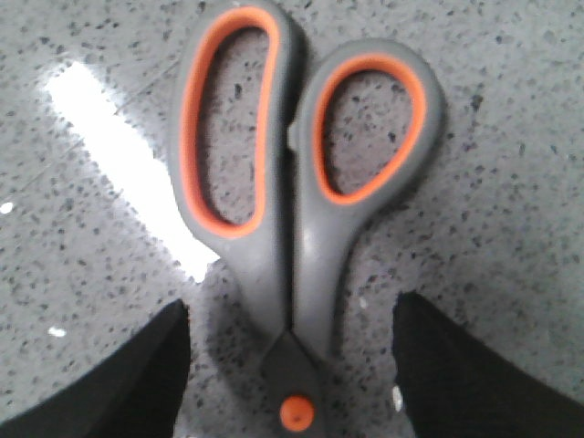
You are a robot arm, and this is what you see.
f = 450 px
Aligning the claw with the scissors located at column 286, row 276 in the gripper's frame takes 0.3 centimeters to the left and 0.7 centimeters up.
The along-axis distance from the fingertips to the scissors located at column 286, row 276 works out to 1.7 centimeters.
